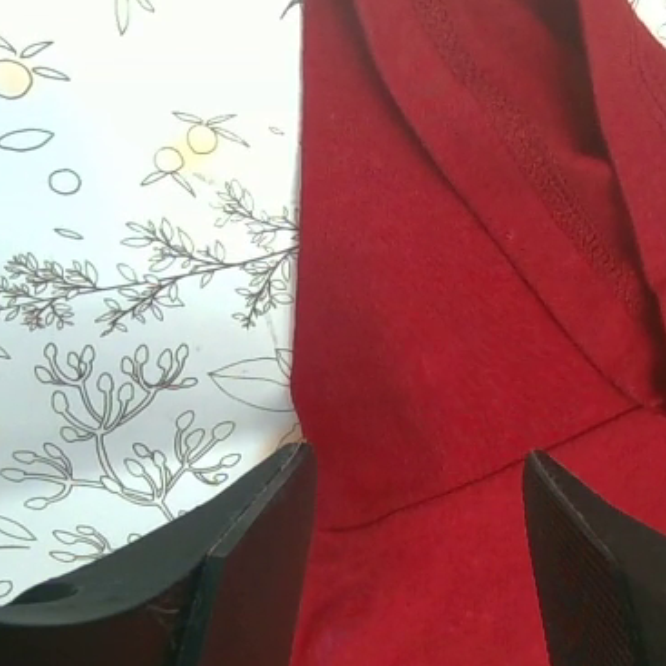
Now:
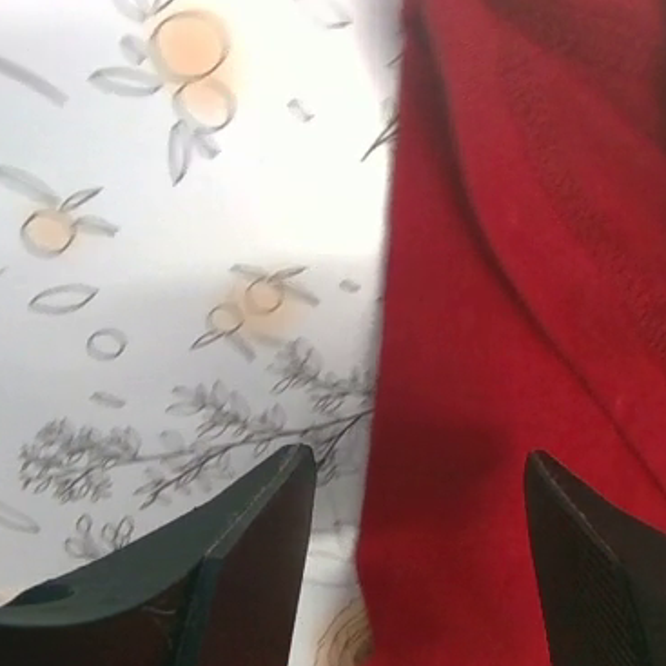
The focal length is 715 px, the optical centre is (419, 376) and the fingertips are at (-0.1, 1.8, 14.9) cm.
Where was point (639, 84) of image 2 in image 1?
out of view
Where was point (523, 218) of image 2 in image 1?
[416, 67]
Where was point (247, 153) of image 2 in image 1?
[181, 9]
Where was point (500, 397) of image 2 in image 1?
[410, 230]
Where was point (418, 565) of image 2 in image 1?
[348, 385]
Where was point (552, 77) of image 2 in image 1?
out of view
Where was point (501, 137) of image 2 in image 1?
out of view
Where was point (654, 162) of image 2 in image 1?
[522, 21]
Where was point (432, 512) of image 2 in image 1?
[358, 336]
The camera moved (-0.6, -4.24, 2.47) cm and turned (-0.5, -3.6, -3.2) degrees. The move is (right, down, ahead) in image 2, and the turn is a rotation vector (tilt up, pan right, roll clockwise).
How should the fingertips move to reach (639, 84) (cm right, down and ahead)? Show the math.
Match in image 1: out of view, so can't triangulate
Estimated depth ≈ 13.3 cm
Right of the camera = (x - centre x) * depth / focal length = (639 - 419) * 13.3 / 715 = 4.1 cm
Down from the camera = (y - centre y) * depth / focal length = (84 - 376) * 13.3 / 715 = -5.4 cm
From the fingertips = (right, down, depth) - fingertips = (4.1, -5.4, 13.3) - (-0.1, 1.8, 14.9) = (4.2, -7.2, -1.6) cm
Between the fingers? no
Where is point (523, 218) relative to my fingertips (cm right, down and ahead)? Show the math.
Match in image 1: (416, 67)
Lens distortion: small
Corrected for the turn = (416, 67) rotated by (0.5, 3.6, 3.2) degrees = (479, 60)
Disparity in y = 60 - 218 = -158 px
Pixels from centre = 60 - 376 = -316 px
Depth = (focal length * move down - pixels from centre * move ahead) / disparity = (715 * (-4.24) - (-316) * 2.47) / (-158) = (-3031.6 - (-780.52)) / (-158) = -2251.08 / (-158) = 14.2 cm
Right of the camera = (x - centre x) * depth / focal length = (523 - 419) * 14.2 / 715 = 2.1 cm
Down from the camera = (y - centre y) * depth / focal length = (218 - 376) * 14.2 / 715 = -3.1 cm
From the fingertips = (right, down, depth) - fingertips = (2.1, -3.1, 14.2) - (-0.1, 1.8, 14.9) = (2.2, -4.9, -0.7) cm
Between the fingers? no
